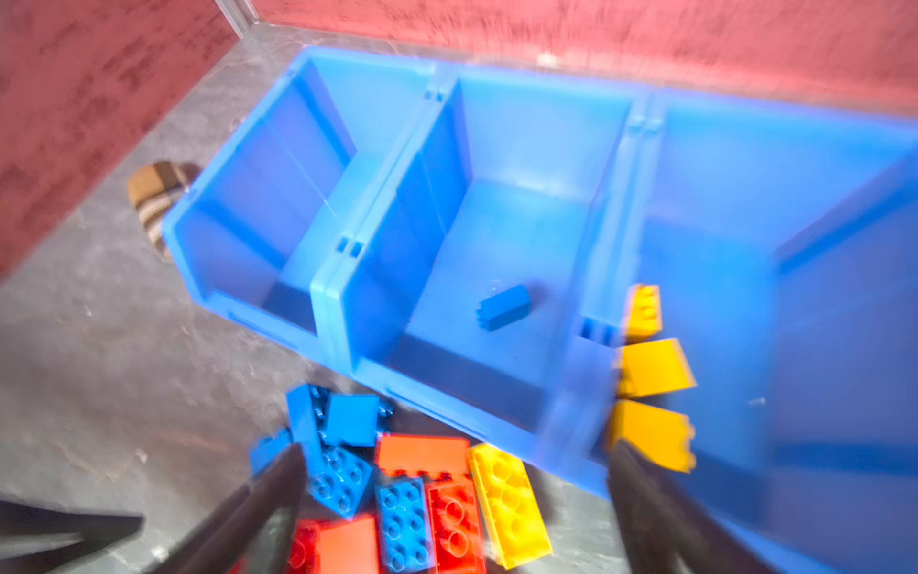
> Tell me how much farther the gripper must advance to line up with the yellow lego at (x=518, y=533).
~5.6 cm
> how far forward must the claw go to be level with the yellow brick at (x=655, y=365)
~11.2 cm
> The blue brick at (x=399, y=499): still ahead of the fingertips after they advance 20 cm in the direction they face?
No
> Looking at the image, how far left or right of the fingertips is the blue brick at (x=399, y=499)?
Left by 3.9 cm
> What lateral offset do the fingertips have to make up to be aligned with the yellow lego at (x=518, y=533)?
Right by 4.1 cm
